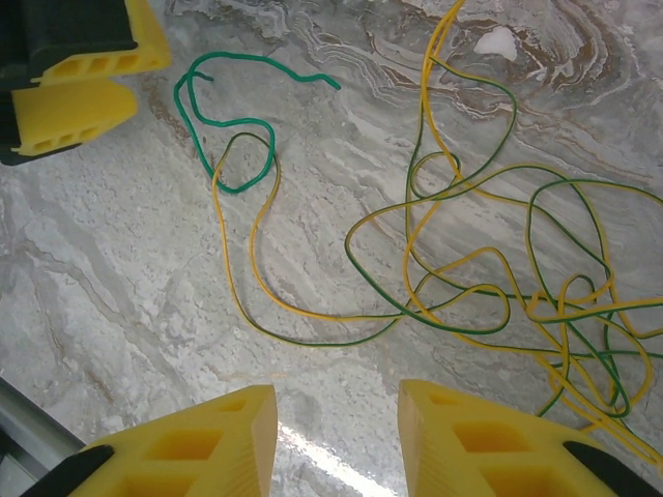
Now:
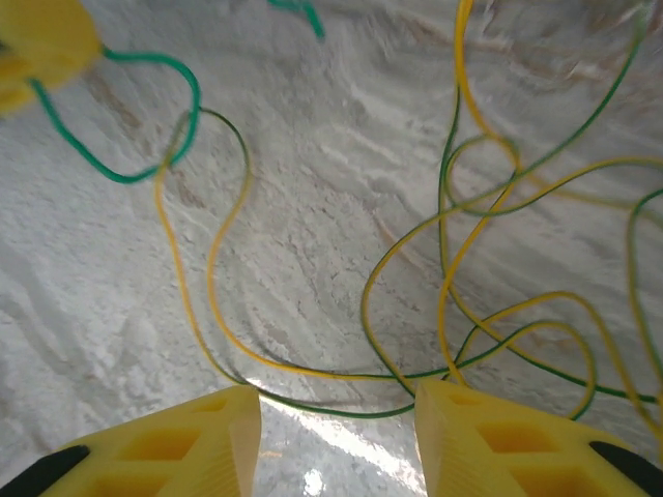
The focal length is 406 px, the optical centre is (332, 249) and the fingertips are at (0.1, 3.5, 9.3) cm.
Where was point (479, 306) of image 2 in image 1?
[432, 263]
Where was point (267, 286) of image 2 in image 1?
[281, 252]
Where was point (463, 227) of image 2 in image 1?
[422, 209]
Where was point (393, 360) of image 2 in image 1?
[371, 303]
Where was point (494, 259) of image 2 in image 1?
[443, 230]
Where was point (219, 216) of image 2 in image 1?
[247, 202]
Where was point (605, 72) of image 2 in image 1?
[517, 109]
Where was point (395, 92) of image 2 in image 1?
[378, 118]
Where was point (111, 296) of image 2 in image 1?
[159, 261]
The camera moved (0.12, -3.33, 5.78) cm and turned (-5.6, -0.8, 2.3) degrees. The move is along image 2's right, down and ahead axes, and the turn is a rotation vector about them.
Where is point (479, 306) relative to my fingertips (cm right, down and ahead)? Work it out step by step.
Same point in image 1: (432, 263)
Lens distortion: small
With the camera's turn undone = (432, 263) rotated by (5.6, 0.8, -2.3) degrees = (438, 219)
Parallax in y = 219 − 306 = -87 px
Pixels from centre = 219 − 249 = -30 px
Depth = (focal length × move down − pixels from centre × move ahead) ÷ parallax = (406 × (-3.33) − (-30) × 5.78) ÷ (-87) = (-1351.98 − (-173.4)) ÷ (-87) = -1178.58 ÷ (-87) = 13.5 cm
Right of the camera = (x − centre x) × depth ÷ focal length = (479 − 332) × 13.5 ÷ 406 = 4.9 cm
Down from the camera = (y − centre y) × depth ÷ focal length = (306 − 249) × 13.5 ÷ 406 = 1.9 cm
From the fingertips = (right, down, depth) − fingertips = (4.9, 1.9, 13.5) − (0.1, 3.5, 9.3) = (4.8, -1.6, 4.2) cm
If I closed now, would that point be between the fingertips? no
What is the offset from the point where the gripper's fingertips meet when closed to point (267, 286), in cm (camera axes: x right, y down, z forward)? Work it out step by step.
Same point in image 1: (281, 252)
Lens distortion: small
With the camera's turn undone = (281, 252) rotated by (5.6, 0.8, -2.3) degrees = (286, 214)
Parallax in y = 214 − 286 = -72 px
Pixels from centre = 214 − 249 = -35 px
Depth = (focal length × move down − pixels from centre × move ahead) ÷ parallax = (406 × (-3.33) − (-35) × 5.78) ÷ (-72) = (-1351.98 − (-202.3)) ÷ (-72) = -1149.68 ÷ (-72) = 16.0 cm
Right of the camera = (x − centre x) × depth ÷ focal length = (267 − 332) × 16.0 ÷ 406 = -2.6 cm
Down from the camera = (y − centre y) × depth ÷ focal length = (286 − 249) × 16.0 ÷ 406 = 1.5 cm
From the fingertips = (right, down, depth) − fingertips = (-2.6, 1.5, 16.0) − (0.1, 3.5, 9.3) = (-2.7, -2.0, 6.7) cm
If I closed now, would that point be between the fingertips? no
